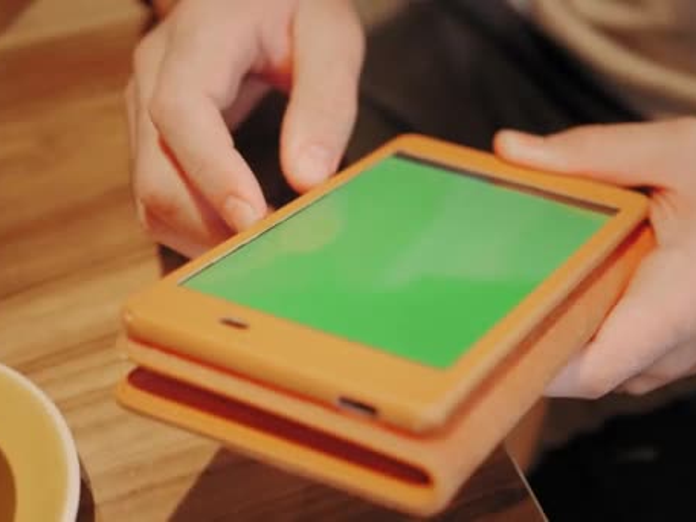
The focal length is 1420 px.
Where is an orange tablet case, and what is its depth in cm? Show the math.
Pixel: (342, 354)
Opposite edges: (132, 336), (644, 217)
Apparent size = √((644 - 132)² + (336 - 217)²) = 526 px
Physical size ≈ 14.9 cm
Depth = focal length · physical size / apparent size = 1420 · 14.9 / 526 = 40.2 cm
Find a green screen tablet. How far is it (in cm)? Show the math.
Pixel: (405, 257)
Opposite edges: (182, 284), (606, 220)
Apparent size = √((606 - 182)² + (284 - 220)²) = 429 px
Physical size ≈ 13.5 cm
Depth = focal length · physical size / apparent size = 1420 · 13.5 / 429 = 44.7 cm
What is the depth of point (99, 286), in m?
0.551
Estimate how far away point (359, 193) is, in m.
0.484
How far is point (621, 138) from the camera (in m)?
0.523
